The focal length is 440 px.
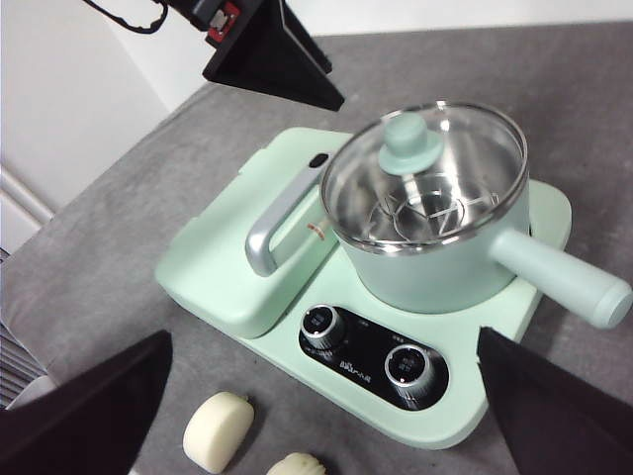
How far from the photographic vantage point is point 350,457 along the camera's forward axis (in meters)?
0.362

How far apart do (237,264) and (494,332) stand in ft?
1.103

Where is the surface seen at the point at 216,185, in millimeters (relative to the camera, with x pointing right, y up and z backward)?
(-170, 80, -702)

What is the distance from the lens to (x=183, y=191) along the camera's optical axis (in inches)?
28.56

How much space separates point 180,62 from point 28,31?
418 mm

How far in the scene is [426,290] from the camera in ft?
1.092

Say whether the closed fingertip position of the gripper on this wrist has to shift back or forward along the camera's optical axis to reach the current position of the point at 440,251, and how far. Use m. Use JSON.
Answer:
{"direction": "forward", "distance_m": 0.175}

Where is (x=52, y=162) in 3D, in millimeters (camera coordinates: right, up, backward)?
(-855, 231, -1412)

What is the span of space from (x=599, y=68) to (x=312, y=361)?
1.648 ft

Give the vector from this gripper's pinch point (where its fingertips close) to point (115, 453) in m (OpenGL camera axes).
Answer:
(-0.046, -0.017, 0.027)

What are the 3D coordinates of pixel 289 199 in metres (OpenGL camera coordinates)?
(-0.032, 0.034, -0.408)

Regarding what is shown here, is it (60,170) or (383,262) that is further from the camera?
(60,170)

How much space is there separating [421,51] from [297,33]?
20.21 inches

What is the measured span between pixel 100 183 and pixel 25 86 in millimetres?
702

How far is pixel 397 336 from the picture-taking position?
353mm

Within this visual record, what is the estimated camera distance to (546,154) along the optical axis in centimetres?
49.4

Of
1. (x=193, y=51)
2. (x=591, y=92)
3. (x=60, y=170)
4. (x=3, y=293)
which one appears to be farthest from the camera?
(x=60, y=170)

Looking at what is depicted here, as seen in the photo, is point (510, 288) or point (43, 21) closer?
point (510, 288)

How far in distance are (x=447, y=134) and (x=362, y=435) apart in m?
0.260

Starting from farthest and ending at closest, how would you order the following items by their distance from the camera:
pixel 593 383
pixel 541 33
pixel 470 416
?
pixel 541 33, pixel 593 383, pixel 470 416

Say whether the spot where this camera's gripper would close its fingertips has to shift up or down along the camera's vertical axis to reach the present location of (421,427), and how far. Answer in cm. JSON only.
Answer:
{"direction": "down", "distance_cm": 10.1}

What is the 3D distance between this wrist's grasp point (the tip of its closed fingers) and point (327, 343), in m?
0.247

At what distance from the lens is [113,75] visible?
1454 mm

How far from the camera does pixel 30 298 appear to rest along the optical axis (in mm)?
687

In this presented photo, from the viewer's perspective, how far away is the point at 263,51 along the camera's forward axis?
0.273 m

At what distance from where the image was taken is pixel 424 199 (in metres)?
0.370

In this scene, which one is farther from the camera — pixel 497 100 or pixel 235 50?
pixel 497 100
